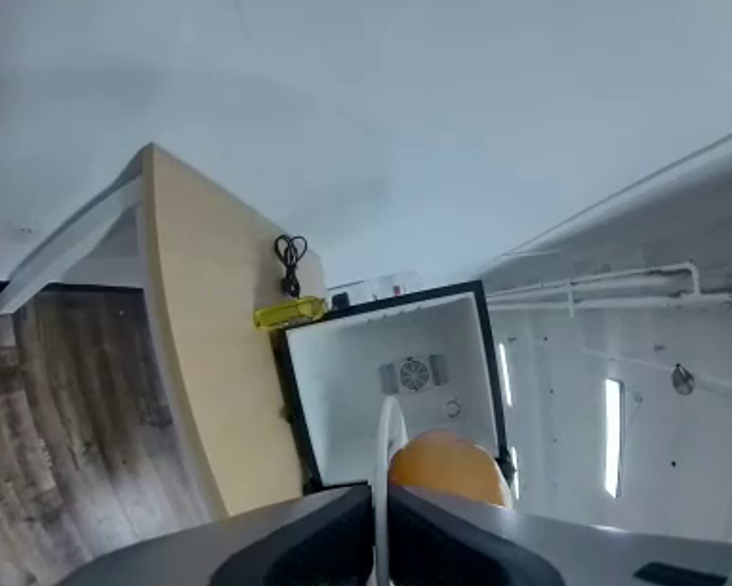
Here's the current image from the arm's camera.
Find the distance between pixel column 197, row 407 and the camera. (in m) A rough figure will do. 0.31 metres
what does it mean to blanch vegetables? boil briefly, then chill in ice water
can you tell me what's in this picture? a tilted wrist-camera view of a gripper holding something round and orange near an open white box with a black rim, beside a light wood table in a room with pale walls and strip lights.
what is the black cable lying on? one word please table
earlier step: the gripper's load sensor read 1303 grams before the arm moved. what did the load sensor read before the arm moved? 1303 grams
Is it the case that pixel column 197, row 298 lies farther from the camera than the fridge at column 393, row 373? Nope
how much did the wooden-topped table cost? can't tell from the photo
